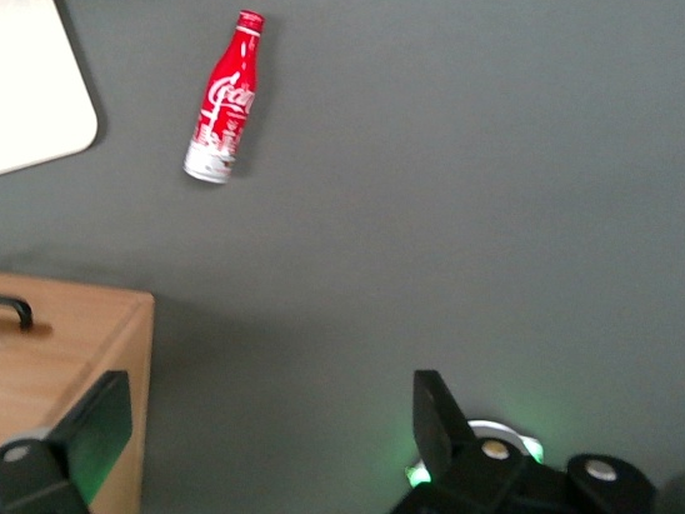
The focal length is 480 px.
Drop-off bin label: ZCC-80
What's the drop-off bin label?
The drop-off bin label is ZCC-80.
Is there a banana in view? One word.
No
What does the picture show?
A red and white Coca-Cola bottle lies on a gray surface near a wooden box with a black handle and a white rounded-corner object, with black gripper fingers at the bottom edge.
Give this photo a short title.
Red Coca-Cola bottle on gray
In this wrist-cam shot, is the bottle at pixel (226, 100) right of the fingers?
No
